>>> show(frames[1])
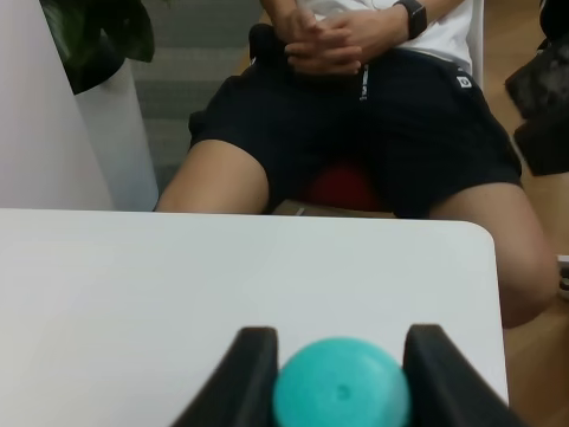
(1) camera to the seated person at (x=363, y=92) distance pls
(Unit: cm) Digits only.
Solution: 108.6
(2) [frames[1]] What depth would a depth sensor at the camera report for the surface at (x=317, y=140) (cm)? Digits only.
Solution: 110.0
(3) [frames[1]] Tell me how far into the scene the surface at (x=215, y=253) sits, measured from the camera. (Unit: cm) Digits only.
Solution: 63.0
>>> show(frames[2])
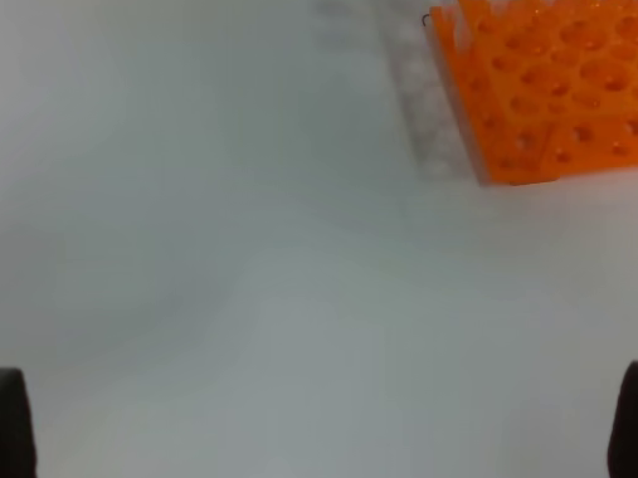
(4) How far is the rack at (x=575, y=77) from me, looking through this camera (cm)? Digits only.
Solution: 44.0
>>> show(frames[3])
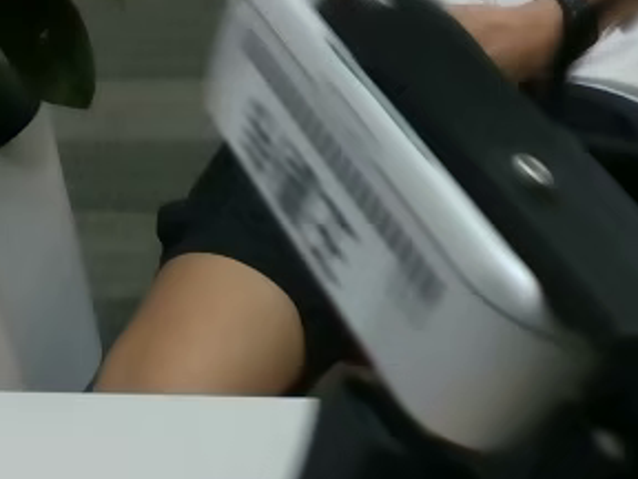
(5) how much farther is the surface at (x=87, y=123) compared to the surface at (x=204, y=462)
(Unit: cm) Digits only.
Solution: 184.6
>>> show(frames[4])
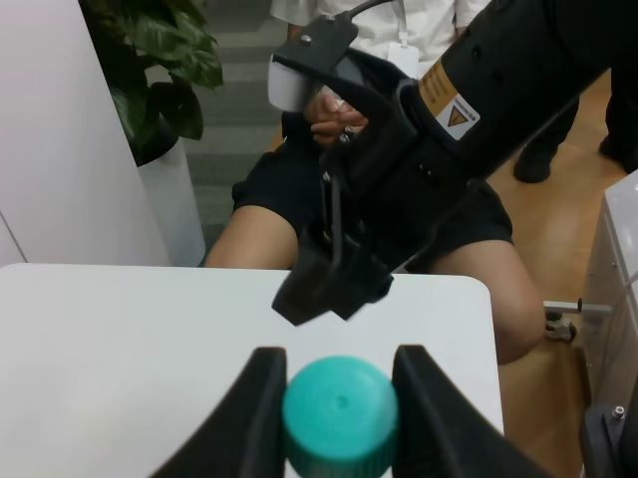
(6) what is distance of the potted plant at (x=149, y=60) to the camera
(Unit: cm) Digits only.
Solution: 138.9
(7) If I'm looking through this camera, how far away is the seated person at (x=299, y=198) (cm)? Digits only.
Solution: 107.1
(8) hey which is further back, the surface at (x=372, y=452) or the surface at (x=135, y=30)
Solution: surface at (x=135, y=30)
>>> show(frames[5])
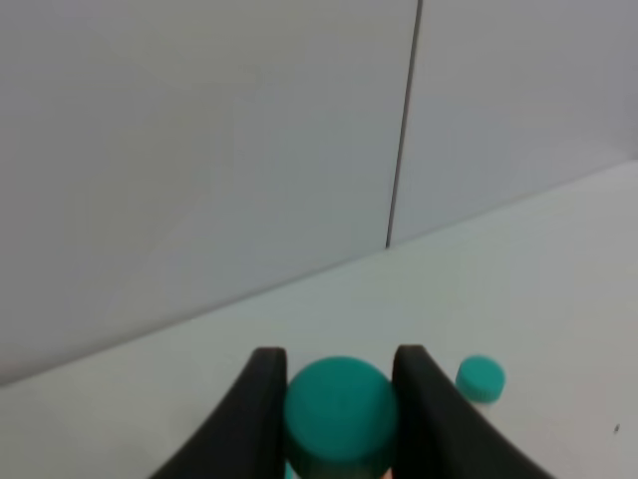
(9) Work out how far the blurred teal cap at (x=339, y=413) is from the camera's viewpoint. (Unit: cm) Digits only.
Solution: 10.4
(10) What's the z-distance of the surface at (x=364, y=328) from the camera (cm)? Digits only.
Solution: 47.7
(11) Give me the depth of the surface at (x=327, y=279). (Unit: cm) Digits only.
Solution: 52.4
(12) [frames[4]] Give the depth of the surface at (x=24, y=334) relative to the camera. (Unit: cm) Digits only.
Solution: 63.2
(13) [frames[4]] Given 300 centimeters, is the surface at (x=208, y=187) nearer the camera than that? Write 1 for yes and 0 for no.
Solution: 1
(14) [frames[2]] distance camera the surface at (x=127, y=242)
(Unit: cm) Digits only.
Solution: 42.7
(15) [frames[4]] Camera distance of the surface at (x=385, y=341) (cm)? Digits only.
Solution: 56.8
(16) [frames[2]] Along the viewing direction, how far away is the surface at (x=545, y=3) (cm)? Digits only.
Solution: 49.0
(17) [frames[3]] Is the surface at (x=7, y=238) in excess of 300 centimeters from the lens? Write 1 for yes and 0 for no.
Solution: 0
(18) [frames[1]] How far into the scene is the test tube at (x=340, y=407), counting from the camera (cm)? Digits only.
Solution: 10.4
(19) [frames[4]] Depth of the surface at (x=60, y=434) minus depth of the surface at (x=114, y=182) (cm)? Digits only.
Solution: -51.7
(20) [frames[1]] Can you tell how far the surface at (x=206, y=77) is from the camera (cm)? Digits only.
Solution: 236.5
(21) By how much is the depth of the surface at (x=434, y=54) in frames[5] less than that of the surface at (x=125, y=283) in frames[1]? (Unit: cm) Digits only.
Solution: 15.8
